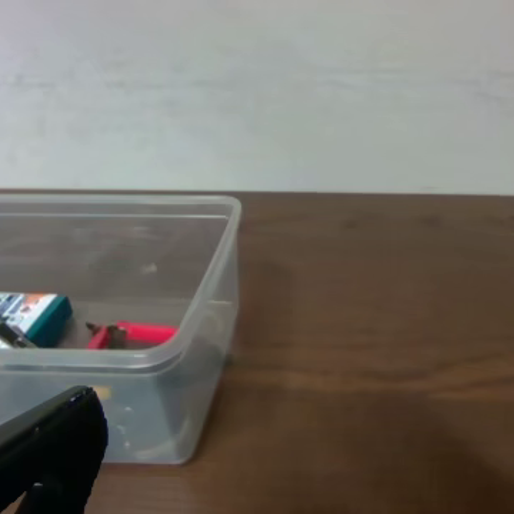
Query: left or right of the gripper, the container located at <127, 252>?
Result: left
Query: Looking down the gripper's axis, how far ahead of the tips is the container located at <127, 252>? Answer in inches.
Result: approximately 11.7in
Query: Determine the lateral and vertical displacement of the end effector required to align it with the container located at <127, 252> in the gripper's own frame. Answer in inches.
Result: left: 6.5in / down: 3.7in
